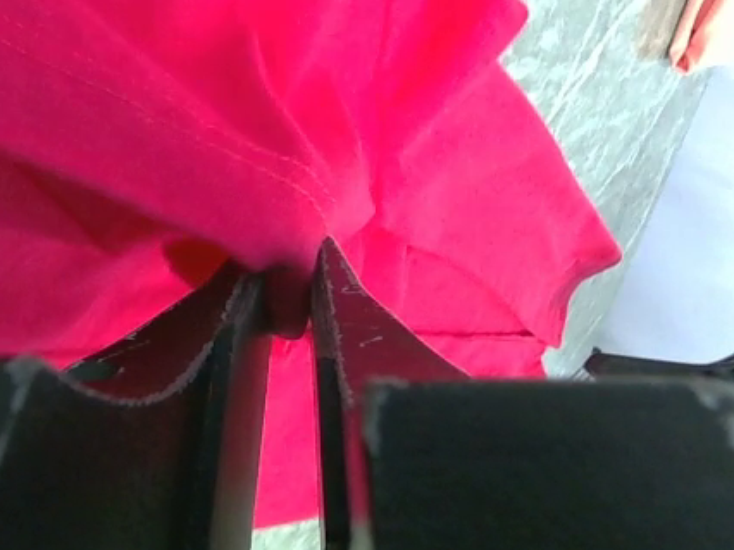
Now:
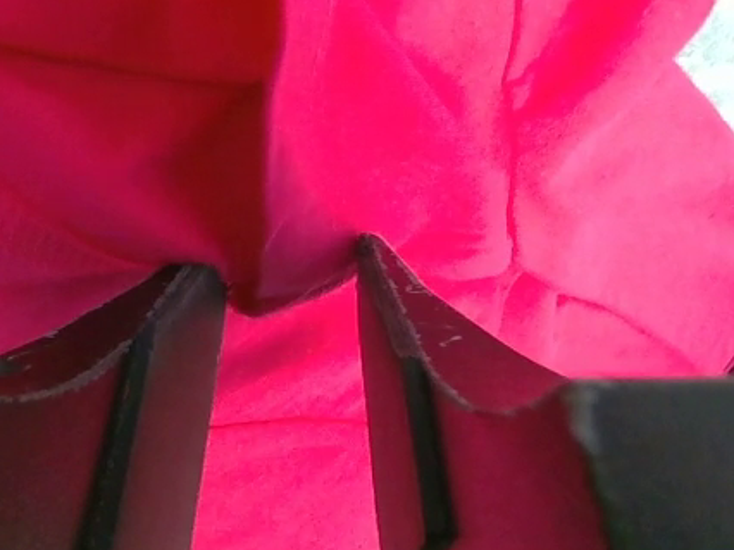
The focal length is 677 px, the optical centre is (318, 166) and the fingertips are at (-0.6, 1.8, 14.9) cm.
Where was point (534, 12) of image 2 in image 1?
[397, 23]
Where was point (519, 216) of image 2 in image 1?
[380, 184]
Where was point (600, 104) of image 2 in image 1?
[436, 89]
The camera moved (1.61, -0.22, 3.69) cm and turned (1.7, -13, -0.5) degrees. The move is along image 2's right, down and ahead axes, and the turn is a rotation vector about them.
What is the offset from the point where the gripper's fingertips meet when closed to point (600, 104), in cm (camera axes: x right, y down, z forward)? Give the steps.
Same point in image 1: (436, 89)
Lens distortion: small
Without the rotation = (436, 89) rotated by (-1.7, 13, 0.5) degrees = (604, 107)
Parallax in x = 604 - 600 = 4 px, too small to triangulate
Depth ≈ 18.5 cm
Right of the camera = (x - centre x) · depth / focal length = (600 - 318) · 18.5 / 677 = 7.7 cm
Down from the camera = (y - centre y) · depth / focal length = (104 - 166) · 18.5 / 677 = -1.7 cm
Offset = (right, down, depth) - fingertips = (7.7, -1.7, 18.5) - (-0.6, 1.8, 14.9) = (8.3, -3.5, 3.6) cm
Would the fingertips close on that exact spot? no
